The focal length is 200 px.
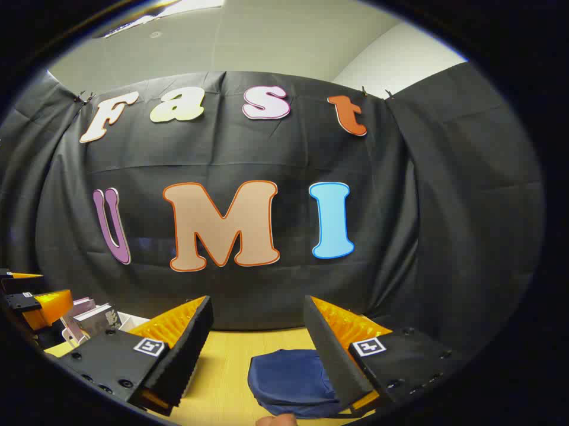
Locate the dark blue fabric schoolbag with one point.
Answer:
(289, 381)

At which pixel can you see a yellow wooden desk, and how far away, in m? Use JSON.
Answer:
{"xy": [233, 355], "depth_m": 0.403}

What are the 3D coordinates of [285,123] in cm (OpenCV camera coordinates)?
(1.2, -36.0, 60.5)

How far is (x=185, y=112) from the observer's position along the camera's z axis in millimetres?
524

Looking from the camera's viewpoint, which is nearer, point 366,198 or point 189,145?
point 189,145

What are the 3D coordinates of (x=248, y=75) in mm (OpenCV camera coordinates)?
(-128, -668, 594)

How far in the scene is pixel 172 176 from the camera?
50.9 centimetres

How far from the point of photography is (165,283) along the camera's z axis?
490 mm

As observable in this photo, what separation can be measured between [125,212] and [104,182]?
0.18 metres

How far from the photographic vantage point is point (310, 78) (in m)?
0.66

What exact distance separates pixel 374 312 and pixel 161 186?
38.86 inches

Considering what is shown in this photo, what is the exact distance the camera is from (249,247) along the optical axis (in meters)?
0.54

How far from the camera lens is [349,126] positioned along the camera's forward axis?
673 mm

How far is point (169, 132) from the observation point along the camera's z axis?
1.674ft

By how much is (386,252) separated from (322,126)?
1.938 ft

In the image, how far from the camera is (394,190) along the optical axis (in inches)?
26.49

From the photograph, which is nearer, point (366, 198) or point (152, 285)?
point (152, 285)

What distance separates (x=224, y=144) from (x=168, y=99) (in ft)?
1.18
